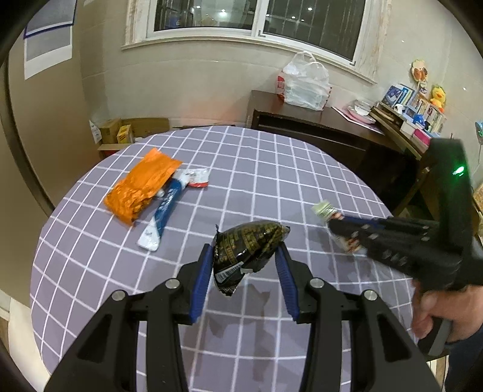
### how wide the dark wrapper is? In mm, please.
39

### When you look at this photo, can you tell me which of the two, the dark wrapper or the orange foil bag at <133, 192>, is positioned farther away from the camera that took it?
orange foil bag

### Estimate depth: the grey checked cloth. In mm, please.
120

